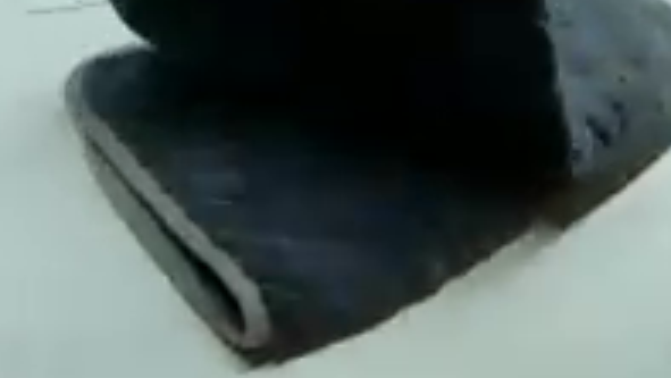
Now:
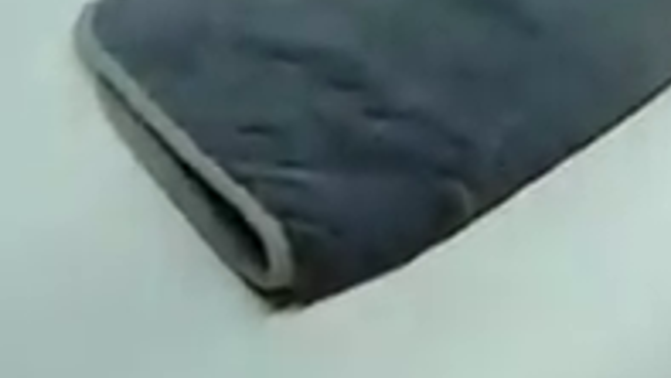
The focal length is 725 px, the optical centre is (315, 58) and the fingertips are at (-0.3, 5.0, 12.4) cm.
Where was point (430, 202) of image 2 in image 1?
[403, 266]
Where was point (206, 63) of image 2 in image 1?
[189, 130]
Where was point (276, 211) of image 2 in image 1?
[254, 276]
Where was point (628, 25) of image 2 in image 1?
[605, 91]
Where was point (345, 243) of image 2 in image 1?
[321, 306]
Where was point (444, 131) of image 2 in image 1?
[417, 196]
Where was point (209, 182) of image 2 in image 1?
[191, 247]
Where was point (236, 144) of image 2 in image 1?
[218, 211]
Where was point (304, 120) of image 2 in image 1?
[283, 187]
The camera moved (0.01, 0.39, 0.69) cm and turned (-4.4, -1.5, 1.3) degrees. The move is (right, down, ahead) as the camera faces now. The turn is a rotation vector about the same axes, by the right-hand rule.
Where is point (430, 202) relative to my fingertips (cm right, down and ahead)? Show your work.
Match in image 1: (403, 266)
Lens distortion: small
With the camera's turn undone = (403, 266) rotated by (4.4, 1.5, -1.3) degrees = (425, 205)
Shift in x = 425 − 430 = -5 px, too small to triangulate
Depth by eye ≈ 19.9 cm
Right of the camera = (x − centre x) × depth / focal length = (430 − 315) × 19.9 / 725 = 3.2 cm
Down from the camera = (y − centre y) × depth / focal length = (202 − 58) × 19.9 / 725 = 4.0 cm
From the fingertips = (right, down, depth) − fingertips = (3.2, 4.0, 19.9) − (-0.3, 5.0, 12.4) = (3.5, -1.0, 7.5) cm
Between the fingers? no
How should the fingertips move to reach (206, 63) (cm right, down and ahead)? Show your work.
Match in image 1: (189, 130)
Lens distortion: too large to triangulate
Depth by eye ≈ 25.0 cm
Right of the camera = (x − centre x) × depth / focal length = (206 − 315) × 25.0 / 725 = -3.8 cm
Down from the camera = (y − centre y) × depth / focal length = (63 − 58) × 25.0 / 725 = 0.2 cm
From the fingertips = (right, down, depth) − fingertips = (-3.8, 0.2, 25.0) − (-0.3, 5.0, 12.4) = (-3.5, -4.8, 12.6) cm
Between the fingers? no
